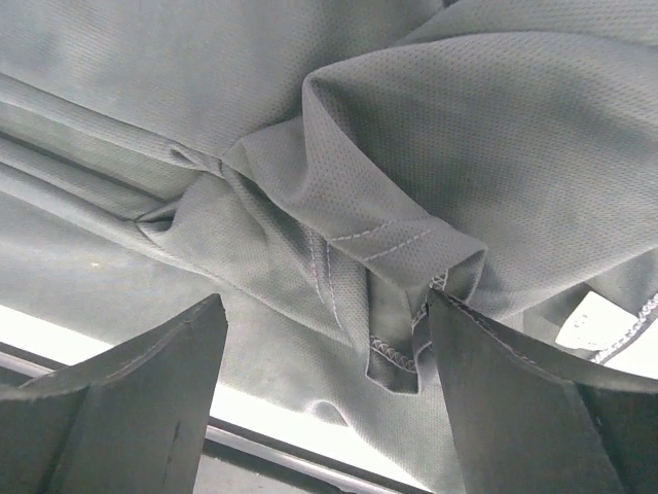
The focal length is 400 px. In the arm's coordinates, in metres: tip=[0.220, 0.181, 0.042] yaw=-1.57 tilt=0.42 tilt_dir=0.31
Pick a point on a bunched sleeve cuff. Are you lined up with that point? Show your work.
Bunched sleeve cuff: pixel (411, 246)
Where the gripper would land: (332, 276)
Offset right in the image: about 0.027 m
Offset up in the image: about 0.031 m
Image right, in the arm's axes = (cos(yaw), sin(yaw)) = (cos(-1.57), sin(-1.57)) = (0.001, -1.000)
Image up, in the arm's axes = (-sin(yaw), cos(yaw)) = (1.000, 0.001)
Move = offset right * image right + offset up * image up = 0.027 * (0.001, -1.000) + 0.031 * (1.000, 0.001) = (0.031, -0.027) m
Target = tip + move = (0.220, 0.181) + (0.031, -0.027) = (0.251, 0.154) m
Length of the move = sqrt(0.031^2 + (-0.027)^2) = 0.041 m
Lined up (within 0.02 m)? 0.041 >= 0.02, so no
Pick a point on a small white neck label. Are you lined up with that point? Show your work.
Small white neck label: pixel (596, 321)
Where the gripper would land: (332, 276)
Offset right in the image: about 0.112 m
Offset up in the image: about -0.021 m
Image right, in the arm's axes = (cos(yaw), sin(yaw)) = (cos(-1.57), sin(-1.57)) = (0.001, -1.000)
Image up, in the arm's axes = (-sin(yaw), cos(yaw)) = (1.000, 0.001)
Move = offset right * image right + offset up * image up = 0.112 * (0.001, -1.000) + (-0.021) * (1.000, 0.001) = (-0.021, -0.112) m
Target = tip + move = (0.220, 0.181) + (-0.021, -0.112) = (0.199, 0.069) m
Length of the move = sqrt((-0.021)^2 + (-0.112)^2) = 0.114 m
Lined up (within 0.02 m)? 0.114 >= 0.02, so no
